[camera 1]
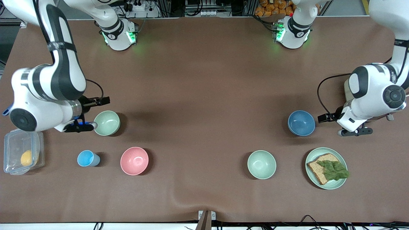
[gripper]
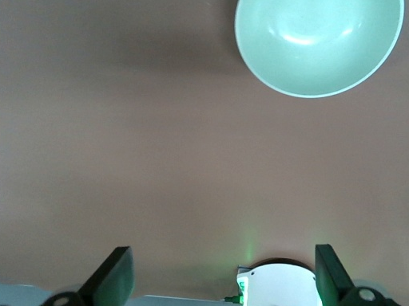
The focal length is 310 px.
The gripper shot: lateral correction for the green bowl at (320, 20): right
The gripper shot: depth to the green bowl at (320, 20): 293 mm
